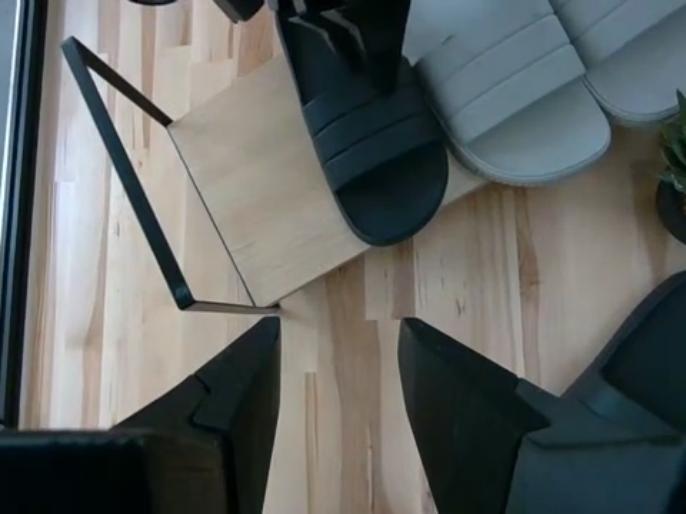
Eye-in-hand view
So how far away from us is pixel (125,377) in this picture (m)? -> About 0.449 m.
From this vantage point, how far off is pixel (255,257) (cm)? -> About 39.8 cm.
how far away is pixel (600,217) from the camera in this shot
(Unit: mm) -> About 412 mm.
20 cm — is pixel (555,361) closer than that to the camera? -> Nope.
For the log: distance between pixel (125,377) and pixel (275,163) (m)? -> About 0.263 m.
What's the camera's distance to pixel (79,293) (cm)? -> About 46.6 cm.
